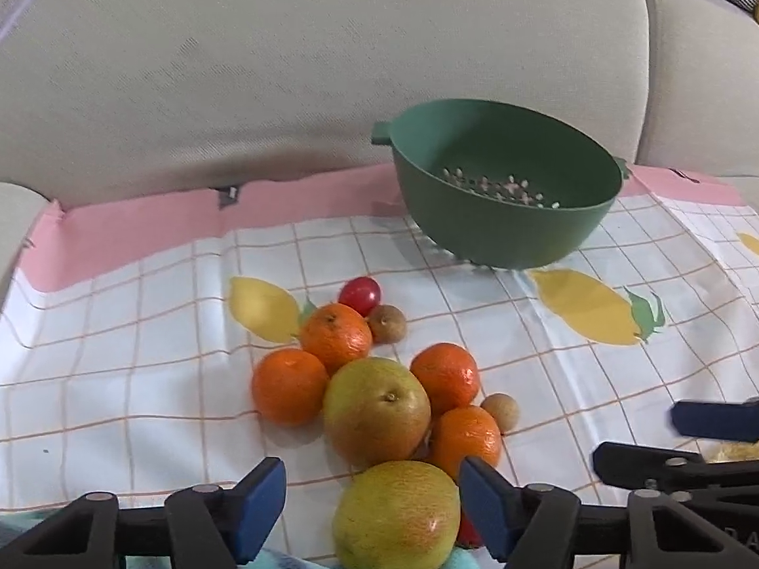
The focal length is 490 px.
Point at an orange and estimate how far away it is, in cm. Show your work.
Location: (290, 378)
Edge pixels: (278, 424), (298, 348)
Apparent size = √((298 − 278)² + (424 − 348)²) = 79 px
Actual size ≈ 4.6 cm
Distance = focal length × actual size / apparent size = 490 × 4.6 / 79 = 28.5 cm
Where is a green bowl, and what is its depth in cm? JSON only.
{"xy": [497, 141], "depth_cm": 43.6}
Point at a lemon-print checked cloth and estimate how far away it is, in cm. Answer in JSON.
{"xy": [115, 375], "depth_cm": 29.4}
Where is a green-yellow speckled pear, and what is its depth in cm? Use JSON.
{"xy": [395, 524], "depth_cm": 21.7}
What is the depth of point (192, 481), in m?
0.257
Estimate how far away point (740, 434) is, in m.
0.178
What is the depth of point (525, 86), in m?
0.475
